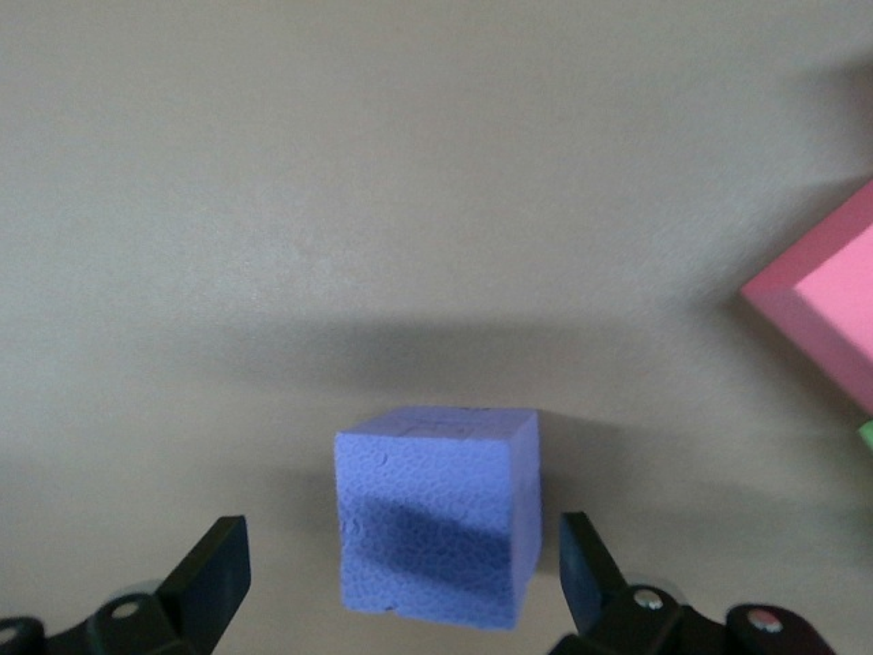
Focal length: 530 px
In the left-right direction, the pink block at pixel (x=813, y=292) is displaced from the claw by 4.2 inches to the right.
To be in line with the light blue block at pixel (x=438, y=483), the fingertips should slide 0.4 inches to the right.
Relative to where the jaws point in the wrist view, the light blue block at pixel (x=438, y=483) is 0.5 inches up.
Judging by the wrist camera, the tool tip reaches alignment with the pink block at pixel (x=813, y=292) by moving up.
